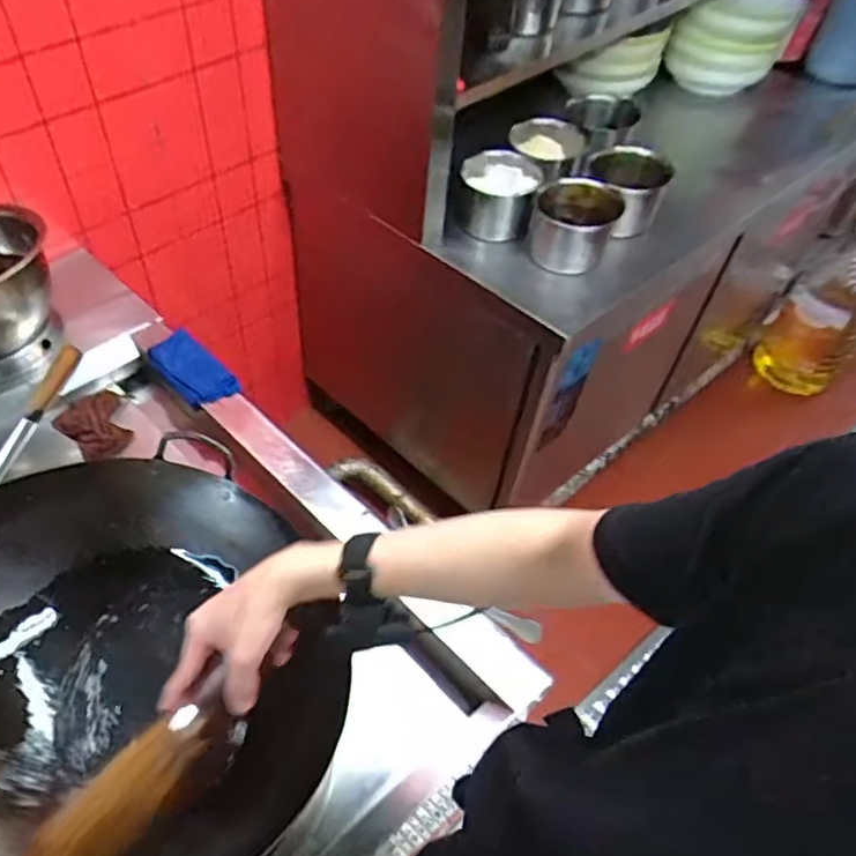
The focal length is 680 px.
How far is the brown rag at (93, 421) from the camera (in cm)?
113.3
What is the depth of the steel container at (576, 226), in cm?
128.5
